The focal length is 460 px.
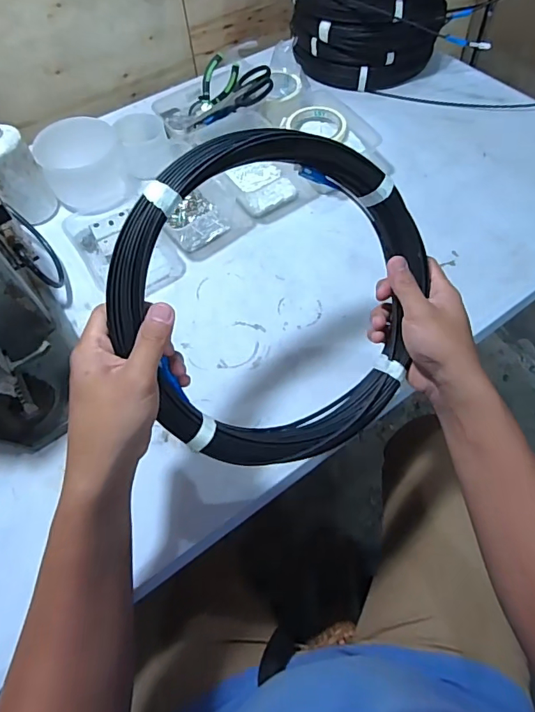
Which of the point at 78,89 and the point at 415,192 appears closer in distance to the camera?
the point at 415,192

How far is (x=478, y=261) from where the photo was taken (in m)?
0.627

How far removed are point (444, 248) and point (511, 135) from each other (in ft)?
0.928

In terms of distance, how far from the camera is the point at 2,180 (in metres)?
0.625

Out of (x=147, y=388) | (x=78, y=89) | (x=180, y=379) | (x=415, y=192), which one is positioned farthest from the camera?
(x=78, y=89)

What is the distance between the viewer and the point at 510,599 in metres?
0.408

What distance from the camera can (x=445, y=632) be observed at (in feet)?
1.780

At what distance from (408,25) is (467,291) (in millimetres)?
486

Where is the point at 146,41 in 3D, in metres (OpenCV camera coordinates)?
(-0.255, -0.668, 0.893)

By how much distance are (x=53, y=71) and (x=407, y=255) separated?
82.6 cm

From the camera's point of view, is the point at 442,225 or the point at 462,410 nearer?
the point at 462,410

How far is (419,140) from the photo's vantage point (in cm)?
75.5

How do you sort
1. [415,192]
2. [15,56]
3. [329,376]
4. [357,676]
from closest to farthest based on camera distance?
[357,676] < [329,376] < [415,192] < [15,56]

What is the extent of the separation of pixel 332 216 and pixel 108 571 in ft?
1.778

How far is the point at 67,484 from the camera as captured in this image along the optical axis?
1.110 ft

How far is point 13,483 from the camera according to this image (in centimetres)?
52.6

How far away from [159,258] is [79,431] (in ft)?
1.264

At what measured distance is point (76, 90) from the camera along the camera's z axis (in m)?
0.889

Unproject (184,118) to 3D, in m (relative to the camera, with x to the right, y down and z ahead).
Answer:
(-0.148, -0.427, 0.771)

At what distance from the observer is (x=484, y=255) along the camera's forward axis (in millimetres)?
630

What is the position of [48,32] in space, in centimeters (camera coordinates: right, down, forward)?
(-40.1, -59.6, 77.4)

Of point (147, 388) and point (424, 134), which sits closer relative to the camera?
point (147, 388)

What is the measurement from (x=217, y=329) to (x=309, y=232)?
215 millimetres
